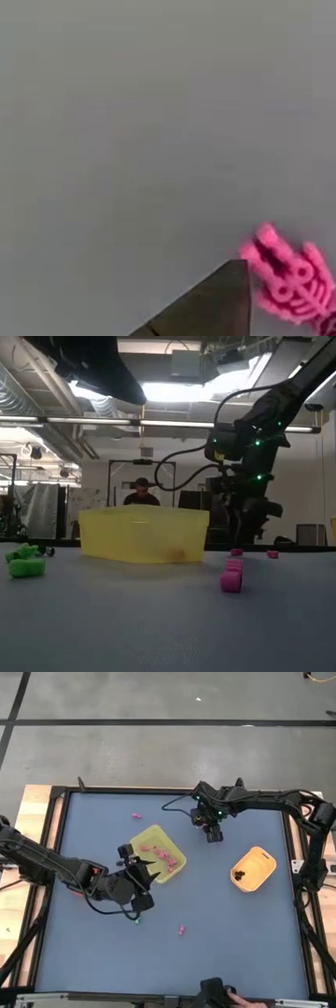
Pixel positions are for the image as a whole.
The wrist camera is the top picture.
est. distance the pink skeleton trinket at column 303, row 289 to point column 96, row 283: 0.05 m
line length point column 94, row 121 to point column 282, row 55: 0.05 m
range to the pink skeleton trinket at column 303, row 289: 0.11 m
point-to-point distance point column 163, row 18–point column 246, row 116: 0.03 m
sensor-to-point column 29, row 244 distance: 0.12 m
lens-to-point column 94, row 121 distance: 0.12 m
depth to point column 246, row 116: 0.12 m
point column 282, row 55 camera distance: 0.12 m
